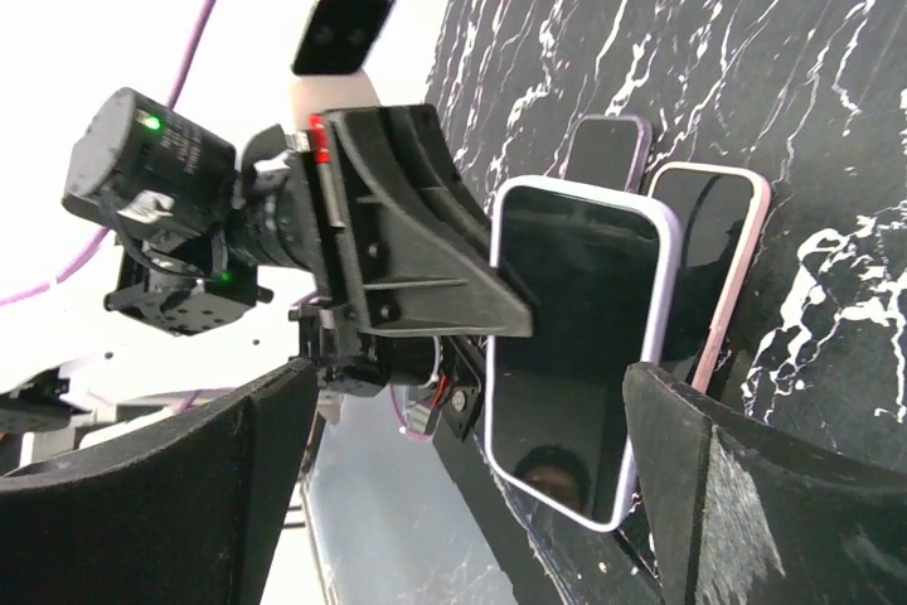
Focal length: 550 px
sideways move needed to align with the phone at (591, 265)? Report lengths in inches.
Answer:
The TCP must translate sideways to align with the phone at (591, 265), by 1.7 in to the right.
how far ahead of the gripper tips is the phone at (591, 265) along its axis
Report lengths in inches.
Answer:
Looking down the gripper's axis, the fingertips are behind the phone at (591, 265) by 2.4 in.
